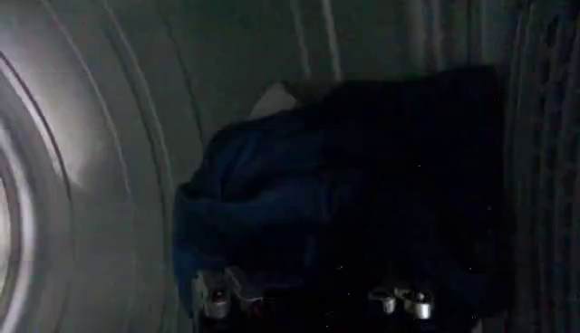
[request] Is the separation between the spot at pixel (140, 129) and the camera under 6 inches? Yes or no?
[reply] No.
